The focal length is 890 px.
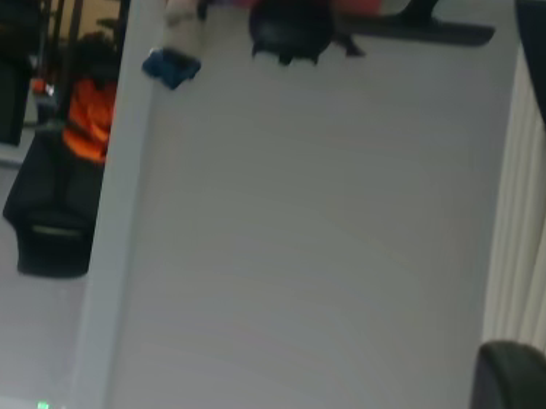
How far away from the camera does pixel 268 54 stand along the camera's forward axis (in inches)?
63.02

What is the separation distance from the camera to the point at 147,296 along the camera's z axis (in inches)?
64.47

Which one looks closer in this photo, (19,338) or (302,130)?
(302,130)

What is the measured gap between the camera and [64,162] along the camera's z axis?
3766mm

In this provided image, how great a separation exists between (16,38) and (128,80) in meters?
1.681

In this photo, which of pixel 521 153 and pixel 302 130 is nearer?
pixel 521 153

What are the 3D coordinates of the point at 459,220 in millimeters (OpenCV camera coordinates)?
(319, 28, 1543)

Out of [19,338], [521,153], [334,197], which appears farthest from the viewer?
[19,338]

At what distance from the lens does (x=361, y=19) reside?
1503mm

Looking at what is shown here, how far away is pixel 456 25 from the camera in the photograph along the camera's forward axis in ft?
4.894

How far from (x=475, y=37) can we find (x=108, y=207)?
720 millimetres

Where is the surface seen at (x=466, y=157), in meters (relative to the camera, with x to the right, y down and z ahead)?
(0.331, -0.080, 1.542)

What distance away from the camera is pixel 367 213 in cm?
157.0

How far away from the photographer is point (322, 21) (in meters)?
1.459

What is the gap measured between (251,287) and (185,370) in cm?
19.4

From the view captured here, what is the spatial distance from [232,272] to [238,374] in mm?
183

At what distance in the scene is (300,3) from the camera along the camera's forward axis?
144.9 centimetres

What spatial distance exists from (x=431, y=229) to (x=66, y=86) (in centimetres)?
220.4

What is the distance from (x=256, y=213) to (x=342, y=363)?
30.5 centimetres

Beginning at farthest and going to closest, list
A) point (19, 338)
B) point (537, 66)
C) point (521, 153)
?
1. point (19, 338)
2. point (521, 153)
3. point (537, 66)

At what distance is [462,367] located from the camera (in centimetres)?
153.2

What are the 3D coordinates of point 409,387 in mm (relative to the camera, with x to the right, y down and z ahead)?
(235, 316, 1546)

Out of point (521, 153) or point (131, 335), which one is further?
point (131, 335)
